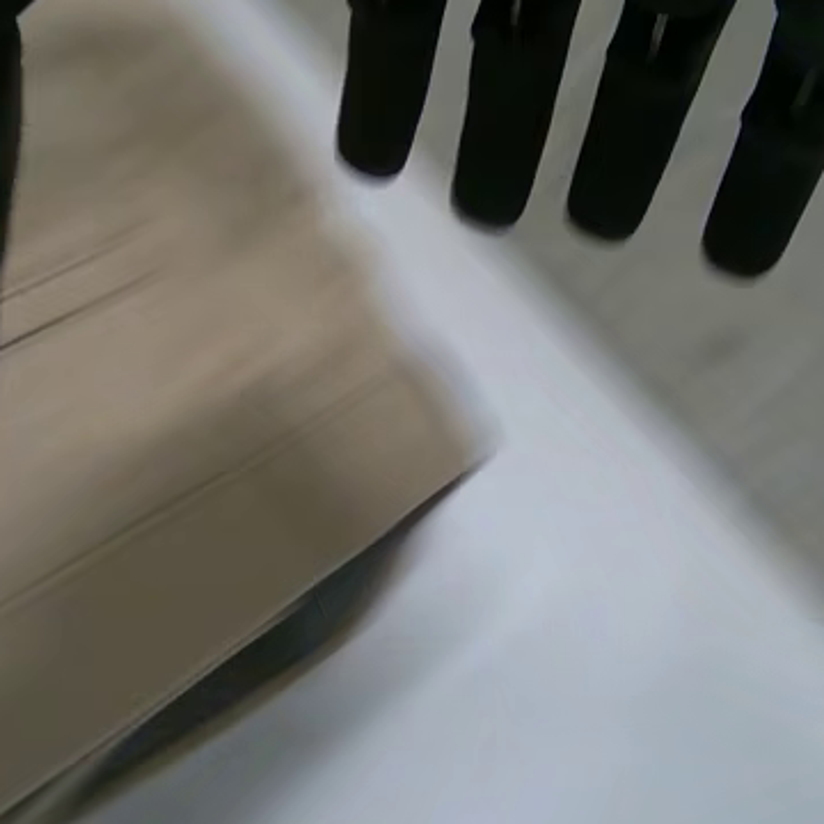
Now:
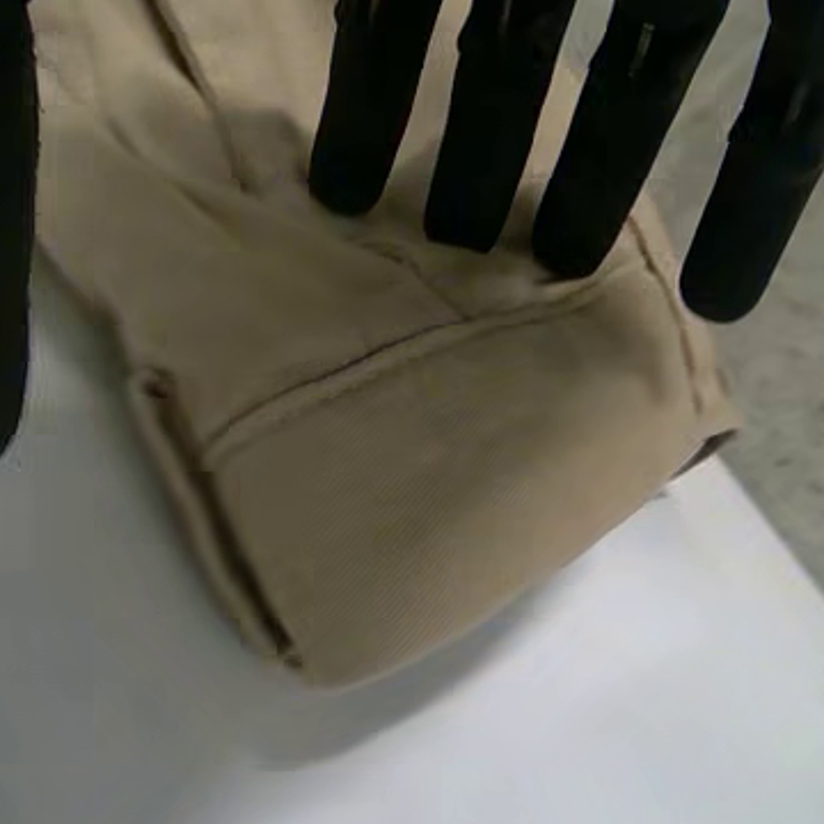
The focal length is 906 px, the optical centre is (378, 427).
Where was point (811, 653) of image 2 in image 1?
[664, 568]
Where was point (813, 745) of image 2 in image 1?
[657, 645]
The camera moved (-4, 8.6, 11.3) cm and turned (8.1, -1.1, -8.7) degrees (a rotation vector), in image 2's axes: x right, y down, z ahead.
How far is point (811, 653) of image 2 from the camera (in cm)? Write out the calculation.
Same point in image 1: (664, 568)
Lens distortion: small
With the camera's turn undone = (664, 568) rotated by (-8.1, 1.1, 8.7) degrees = (658, 749)
Disparity in x = 658 − 811 = -153 px
Pixels from centre = 658 − 378 = 280 px
Depth = (focal length × move right − pixels from centre × move ahead) ÷ disparity = (906 × (-4) − 280 × 11.3) ÷ (-153) = (-3624 − 3164) ÷ (-153) = -6788 ÷ (-153) = 44.4 cm
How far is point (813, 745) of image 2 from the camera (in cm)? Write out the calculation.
Same point in image 1: (657, 645)
Lens distortion: small
With the camera's turn undone = (657, 645) rotated by (-8.1, 1.1, 8.7) degrees = (642, 832)
Disparity in x = 642 − 813 = -171 px
Pixels from centre = 642 − 378 = 264 px
Depth = (focal length × move right − pixels from centre × move ahead) ÷ disparity = (906 × (-4) − 264 × 11.3) ÷ (-171) = (-3624 − 2983.2) ÷ (-171) = -6607.2 ÷ (-171) = 38.6 cm
